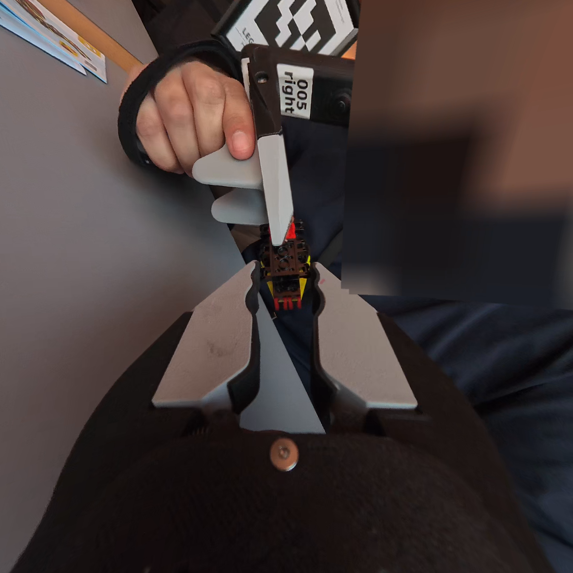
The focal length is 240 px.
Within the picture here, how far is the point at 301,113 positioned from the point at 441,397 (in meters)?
0.246

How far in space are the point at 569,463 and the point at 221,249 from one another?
0.357 metres

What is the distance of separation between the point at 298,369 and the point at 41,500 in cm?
24.5

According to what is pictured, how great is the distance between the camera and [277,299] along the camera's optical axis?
0.140 meters

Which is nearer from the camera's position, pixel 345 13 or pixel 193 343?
pixel 193 343

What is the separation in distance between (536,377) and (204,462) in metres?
0.299

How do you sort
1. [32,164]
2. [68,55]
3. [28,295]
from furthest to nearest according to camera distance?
[68,55], [32,164], [28,295]

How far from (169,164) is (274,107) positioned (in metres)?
0.098

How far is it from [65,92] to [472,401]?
1.667 feet

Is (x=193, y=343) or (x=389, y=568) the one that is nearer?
(x=389, y=568)

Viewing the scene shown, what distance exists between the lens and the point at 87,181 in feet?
0.619

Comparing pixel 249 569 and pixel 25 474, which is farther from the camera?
pixel 25 474

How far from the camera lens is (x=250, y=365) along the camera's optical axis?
0.073 metres

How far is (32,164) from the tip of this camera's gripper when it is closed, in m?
0.184

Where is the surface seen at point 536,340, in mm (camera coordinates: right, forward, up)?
(230, 221, -49)

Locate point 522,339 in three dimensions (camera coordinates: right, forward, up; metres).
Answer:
(0.221, 0.225, -0.049)

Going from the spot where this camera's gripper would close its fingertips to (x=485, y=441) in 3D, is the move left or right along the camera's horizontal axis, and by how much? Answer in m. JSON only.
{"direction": "right", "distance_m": 0.046}

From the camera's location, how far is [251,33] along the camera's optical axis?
563 millimetres

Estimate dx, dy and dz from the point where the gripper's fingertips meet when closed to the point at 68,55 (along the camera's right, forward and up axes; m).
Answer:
(-0.251, 0.125, 0.251)

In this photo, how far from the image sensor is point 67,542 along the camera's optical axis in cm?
3.9

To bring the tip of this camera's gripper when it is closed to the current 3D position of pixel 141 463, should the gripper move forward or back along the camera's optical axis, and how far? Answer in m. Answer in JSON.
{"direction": "back", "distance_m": 0.104}

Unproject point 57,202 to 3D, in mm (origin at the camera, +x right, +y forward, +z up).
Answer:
(-151, 159, 56)

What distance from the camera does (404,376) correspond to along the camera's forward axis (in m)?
0.070

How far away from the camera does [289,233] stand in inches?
5.70

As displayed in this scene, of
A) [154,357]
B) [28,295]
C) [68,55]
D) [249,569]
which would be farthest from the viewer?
[68,55]

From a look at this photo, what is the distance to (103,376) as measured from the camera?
12.0cm

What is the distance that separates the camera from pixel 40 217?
0.145 m
